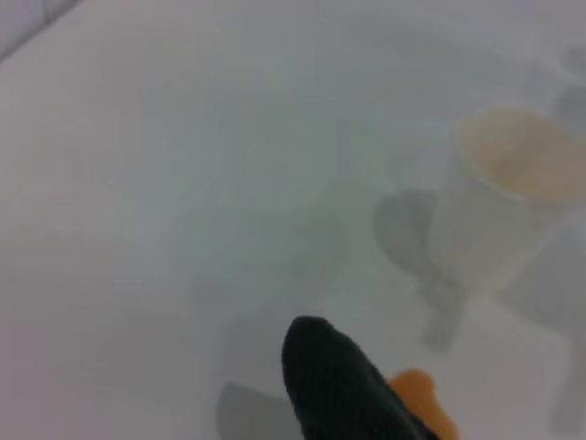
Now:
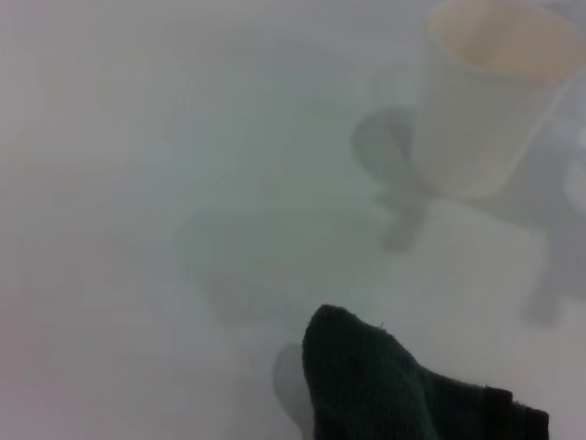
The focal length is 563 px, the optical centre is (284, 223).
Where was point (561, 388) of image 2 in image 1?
out of view
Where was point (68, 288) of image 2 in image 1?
[102, 373]
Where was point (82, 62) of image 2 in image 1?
[117, 133]
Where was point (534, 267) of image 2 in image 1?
[535, 372]
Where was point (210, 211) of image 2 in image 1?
[236, 297]
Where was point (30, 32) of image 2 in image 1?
[67, 97]
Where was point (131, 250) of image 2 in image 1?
[161, 335]
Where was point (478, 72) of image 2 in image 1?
[497, 201]
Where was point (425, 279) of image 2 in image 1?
[434, 380]
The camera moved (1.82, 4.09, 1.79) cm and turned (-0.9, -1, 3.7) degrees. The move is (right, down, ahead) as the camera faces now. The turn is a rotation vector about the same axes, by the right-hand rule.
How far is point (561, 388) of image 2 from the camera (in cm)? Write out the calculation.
In image 1: out of view, so can't triangulate
Depth: about 22.7 cm
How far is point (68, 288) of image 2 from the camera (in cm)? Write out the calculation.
In image 1: (102, 373)
Lens distortion: small
With the camera's turn undone = (102, 373) rotated by (0.9, 1, -3.7) degrees = (123, 374)
Parallax in y = 374 - 288 = 86 px
Pixels from centre = 374 - 223 = 151 px
Depth = (focal length * move down - pixels from centre * move ahead) / parallax = (563 * 4.09 - 151 * 1.79) / 86 = (2302.67 - 270.29) / 86 = 2032.38 / 86 = 23.6 cm
